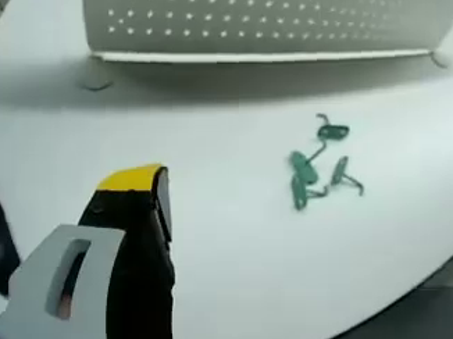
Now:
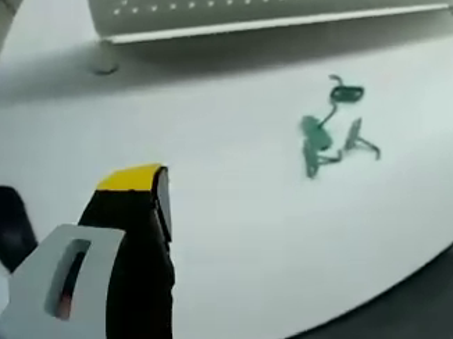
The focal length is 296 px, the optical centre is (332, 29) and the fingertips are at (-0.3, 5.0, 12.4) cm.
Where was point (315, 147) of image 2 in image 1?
[303, 182]
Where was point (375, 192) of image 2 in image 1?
[360, 225]
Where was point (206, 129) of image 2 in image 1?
[196, 157]
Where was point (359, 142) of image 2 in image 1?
[344, 178]
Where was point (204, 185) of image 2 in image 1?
[195, 211]
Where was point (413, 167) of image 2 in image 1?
[397, 203]
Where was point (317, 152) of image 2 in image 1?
[305, 186]
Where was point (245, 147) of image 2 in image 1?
[234, 178]
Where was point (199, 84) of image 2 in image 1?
[188, 111]
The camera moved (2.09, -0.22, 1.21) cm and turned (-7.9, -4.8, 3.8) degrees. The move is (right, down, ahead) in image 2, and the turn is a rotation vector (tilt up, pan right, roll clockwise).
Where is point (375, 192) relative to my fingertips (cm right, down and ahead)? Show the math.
Match in image 1: (360, 225)
Lens distortion: too large to triangulate
Depth by eye: about 27.5 cm
Right of the camera: about 4.5 cm
Down from the camera: about 17.2 cm
Offset = (right, down, depth) - fingertips = (4.5, 17.2, 27.5) - (-0.3, 5.0, 12.4) = (4.8, 12.2, 15.1) cm
Between the fingers? no
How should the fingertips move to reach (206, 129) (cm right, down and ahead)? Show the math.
Match in image 1: (196, 157)
Lens distortion: too large to triangulate
Depth by eye: about 28.1 cm
Right of the camera: about -13.4 cm
Down from the camera: about 10.7 cm
Offset = (right, down, depth) - fingertips = (-13.4, 10.7, 28.1) - (-0.3, 5.0, 12.4) = (-13.1, 5.7, 15.7) cm
Between the fingers? no
